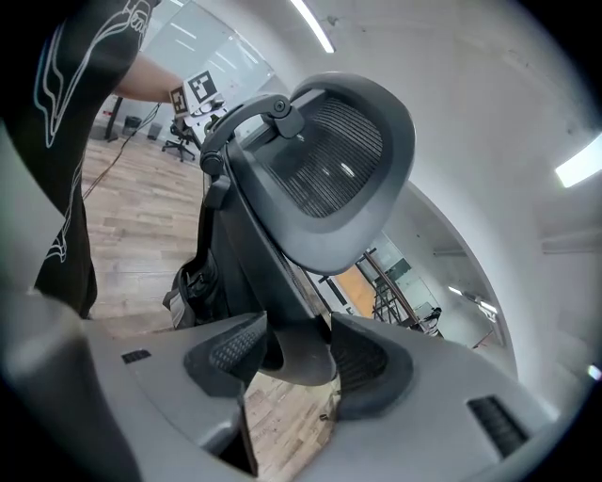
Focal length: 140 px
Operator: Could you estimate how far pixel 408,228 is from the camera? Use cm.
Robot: about 522.9cm
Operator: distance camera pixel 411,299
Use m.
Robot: about 5.602m
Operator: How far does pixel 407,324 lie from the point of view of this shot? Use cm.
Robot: about 155.0cm
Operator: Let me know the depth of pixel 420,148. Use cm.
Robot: about 165.3cm
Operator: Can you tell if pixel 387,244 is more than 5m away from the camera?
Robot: yes
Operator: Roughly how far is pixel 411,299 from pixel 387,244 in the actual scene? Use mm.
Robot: about 3130mm
